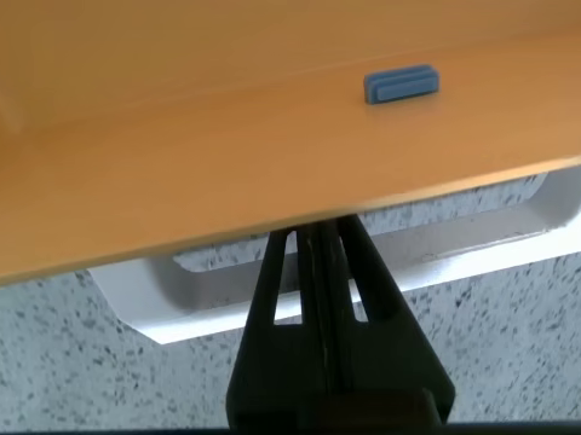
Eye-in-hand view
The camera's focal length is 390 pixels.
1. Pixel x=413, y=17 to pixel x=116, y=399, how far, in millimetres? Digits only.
181
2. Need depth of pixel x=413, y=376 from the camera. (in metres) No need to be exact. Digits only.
0.07
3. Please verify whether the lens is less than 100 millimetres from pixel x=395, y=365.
Yes
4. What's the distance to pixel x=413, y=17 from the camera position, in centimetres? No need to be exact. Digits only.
10
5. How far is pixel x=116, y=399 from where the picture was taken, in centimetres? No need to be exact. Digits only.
17
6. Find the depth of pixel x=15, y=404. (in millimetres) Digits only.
157
